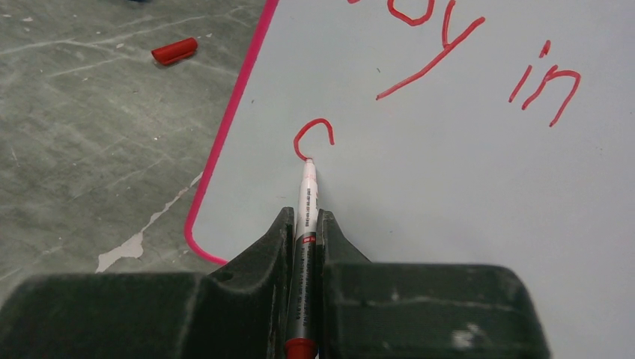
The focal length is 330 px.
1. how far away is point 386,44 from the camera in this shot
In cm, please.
17.1
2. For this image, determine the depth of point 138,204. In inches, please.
9.9
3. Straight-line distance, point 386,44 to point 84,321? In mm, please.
173
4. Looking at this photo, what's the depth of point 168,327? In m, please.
0.031
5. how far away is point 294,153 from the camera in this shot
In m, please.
0.200
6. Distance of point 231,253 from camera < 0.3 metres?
yes
